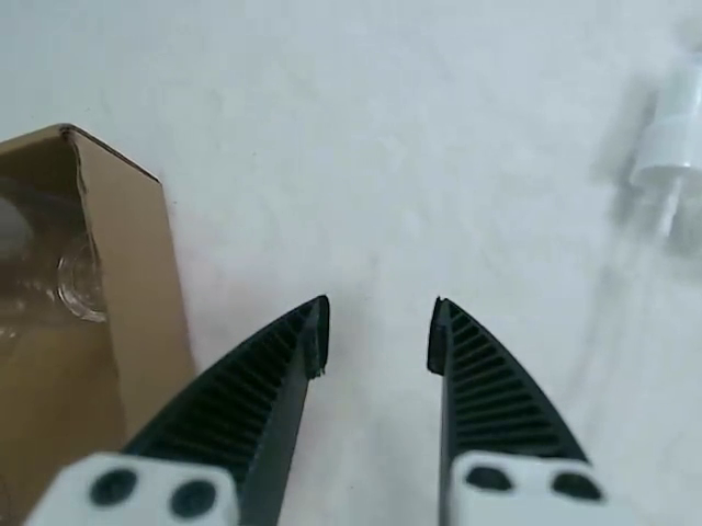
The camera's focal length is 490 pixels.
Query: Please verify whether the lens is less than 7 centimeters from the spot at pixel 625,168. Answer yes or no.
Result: no
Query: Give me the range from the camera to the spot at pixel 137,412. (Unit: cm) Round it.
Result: 14 centimeters
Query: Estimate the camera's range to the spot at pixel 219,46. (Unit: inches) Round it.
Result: 8 inches
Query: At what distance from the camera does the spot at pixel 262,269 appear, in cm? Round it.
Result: 19 centimeters
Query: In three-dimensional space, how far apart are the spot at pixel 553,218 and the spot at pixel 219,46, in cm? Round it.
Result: 16 centimeters
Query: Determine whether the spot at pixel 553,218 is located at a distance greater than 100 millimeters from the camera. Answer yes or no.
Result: yes
